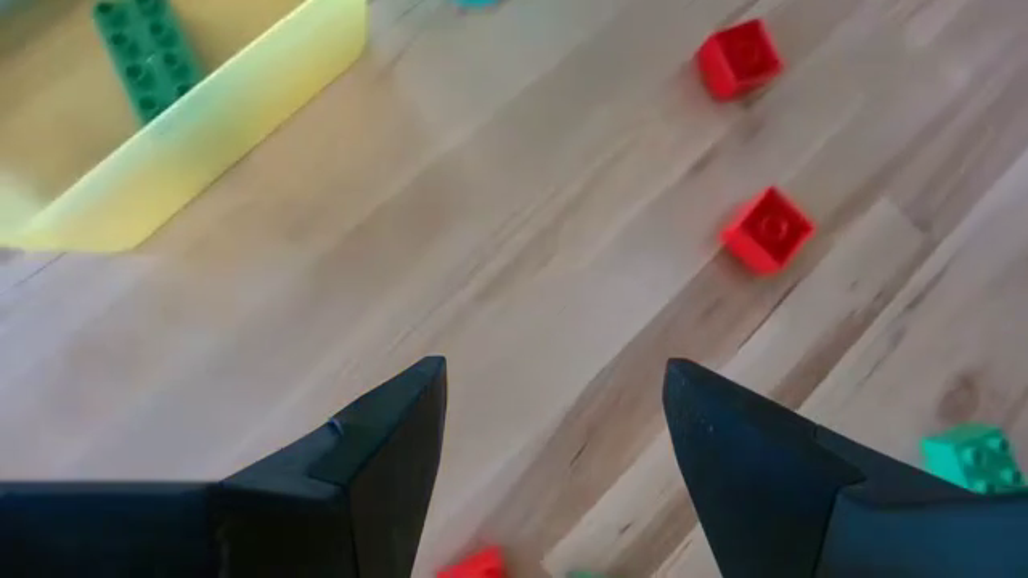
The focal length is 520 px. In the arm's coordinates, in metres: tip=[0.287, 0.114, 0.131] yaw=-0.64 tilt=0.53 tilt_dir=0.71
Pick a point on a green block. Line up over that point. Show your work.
Green block: pixel (145, 58)
Going straight down, the gripper lands at: (501, 384)
Gap right in the image: about -0.165 m
Gap up in the image: about 0.144 m
Image right, in the arm's axes = (cos(yaw), sin(yaw)) = (cos(-0.64), sin(-0.64)) = (0.802, -0.597)
Image up, in the arm's axes = (-sin(yaw), cos(yaw)) = (0.597, 0.802)
Move = gap right * image right + gap up * image up = -0.165 * (0.802, -0.597) + 0.144 * (0.597, 0.802) = (-0.046, 0.214) m
Goal = tip + move = (0.287, 0.114) + (-0.046, 0.214) = (0.241, 0.328) m
Length of the move = sqrt((-0.046)^2 + 0.214^2) = 0.219 m
Already lined up (within 0.02 m)? 0.219 >= 0.02, so no
